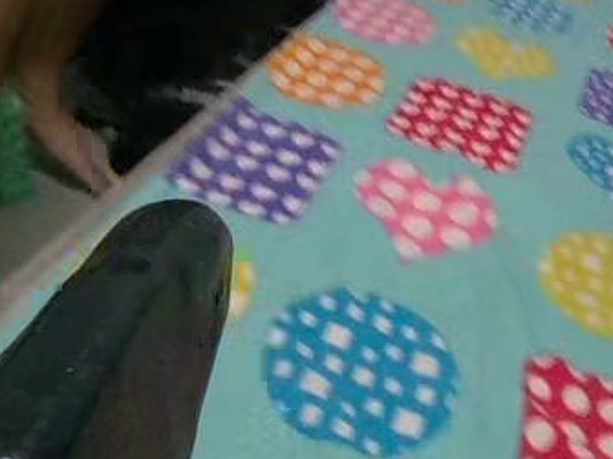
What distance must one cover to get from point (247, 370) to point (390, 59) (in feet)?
1.51

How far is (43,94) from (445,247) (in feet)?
2.45

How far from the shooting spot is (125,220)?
0.316ft

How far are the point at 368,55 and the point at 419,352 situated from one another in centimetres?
41.9

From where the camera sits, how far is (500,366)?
0.51 metres

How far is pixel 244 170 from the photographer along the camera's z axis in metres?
0.64

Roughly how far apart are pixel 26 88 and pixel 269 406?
80.2cm

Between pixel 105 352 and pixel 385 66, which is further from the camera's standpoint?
pixel 385 66

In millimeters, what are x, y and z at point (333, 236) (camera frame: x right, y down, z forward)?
(23, 6, 595)

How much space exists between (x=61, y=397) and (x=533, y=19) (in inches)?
39.69

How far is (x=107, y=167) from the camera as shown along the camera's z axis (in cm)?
126.6

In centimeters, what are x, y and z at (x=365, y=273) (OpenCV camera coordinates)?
(4.6, 3.3, 56.6)

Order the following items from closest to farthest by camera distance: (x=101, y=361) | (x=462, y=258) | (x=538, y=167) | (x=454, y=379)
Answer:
1. (x=101, y=361)
2. (x=454, y=379)
3. (x=462, y=258)
4. (x=538, y=167)

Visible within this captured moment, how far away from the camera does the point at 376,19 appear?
0.89 meters

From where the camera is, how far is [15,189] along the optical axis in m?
1.15

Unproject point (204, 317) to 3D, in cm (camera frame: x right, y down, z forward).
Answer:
(-1.2, 1.1, 9.3)

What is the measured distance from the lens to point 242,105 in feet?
2.36

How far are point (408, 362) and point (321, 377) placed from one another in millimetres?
62

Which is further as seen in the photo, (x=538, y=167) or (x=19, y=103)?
(x=19, y=103)

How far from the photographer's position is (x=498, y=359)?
0.52 meters

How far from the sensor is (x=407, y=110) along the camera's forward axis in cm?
75.3

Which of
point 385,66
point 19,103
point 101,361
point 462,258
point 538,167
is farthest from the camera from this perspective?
point 19,103

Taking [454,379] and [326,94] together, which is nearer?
[454,379]
